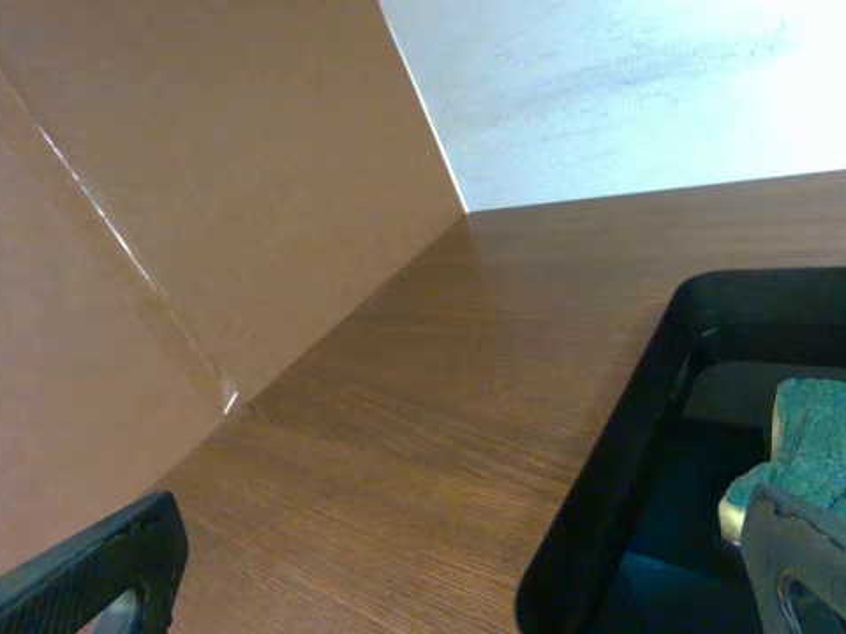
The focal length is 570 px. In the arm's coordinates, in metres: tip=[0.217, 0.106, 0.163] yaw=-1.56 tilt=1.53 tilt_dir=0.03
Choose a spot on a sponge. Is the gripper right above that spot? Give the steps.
Sponge: at (820, 448)
Going straight down, the gripper lands: below the picture
Gap right in the picture ≈ 0.112 m
Gap up in the picture ≈ 0.124 m
Picture right, in the arm's axes = (cos(yaw), sin(yaw)) = (cos(-1.56), sin(-1.56)) = (0.011, -1.000)
Picture up, in the arm's axes = (-sin(yaw), cos(yaw)) = (1.000, 0.011)
Move = gap right * picture right + gap up * picture up = 0.112 * (0.011, -1.000) + 0.124 * (1.000, 0.011) = (0.125, -0.111) m
Goal = tip + move = (0.217, 0.106) + (0.125, -0.111) = (0.342, -0.005) m
Distance to move = sqrt(0.125^2 + (-0.111)^2) = 0.167 m
Lined up (within 0.02 m)? 0.167 >= 0.02, so no
